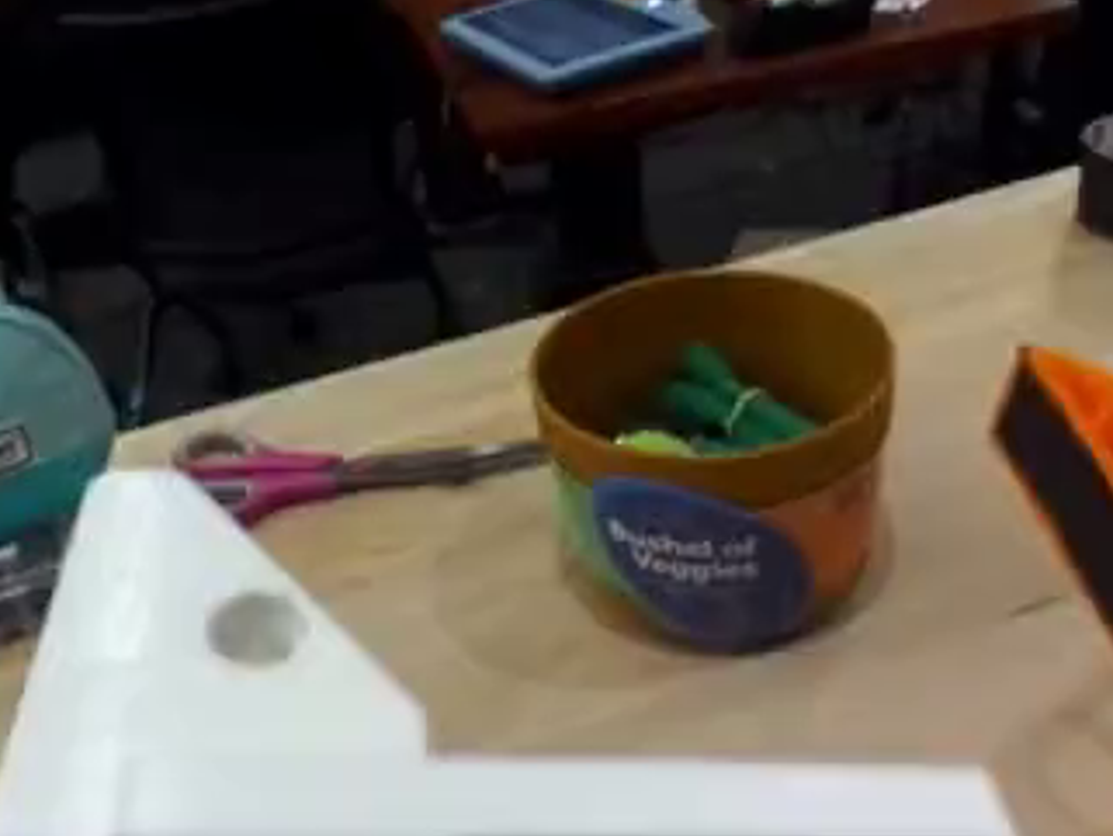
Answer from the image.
Q: Is the orange-brown bucket more than 15 cm in width?
A: No.
